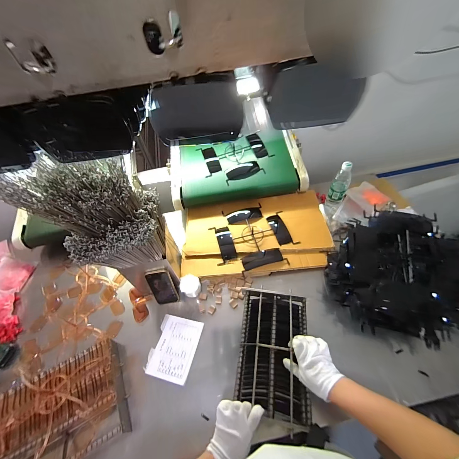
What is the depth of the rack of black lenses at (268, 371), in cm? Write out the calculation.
Edges: (283, 293), (291, 431)
True span ≈ 39.8 cm
Apparent span = √((291 - 283)² + (431 - 293)²) = 138 px
Focal length ≈ 220 px
Depth = focal length × true span / apparent span = 220 × 39.8 / 138 = 63.4 cm
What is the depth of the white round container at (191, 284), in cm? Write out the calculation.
Edges: (190, 274), (190, 298)
True span ≈ 8.5 cm
Apparent span = 298 - 274 = 24 px
Depth = focal length × true span / apparent span = 220 × 8.5 / 24 = 77.9 cm
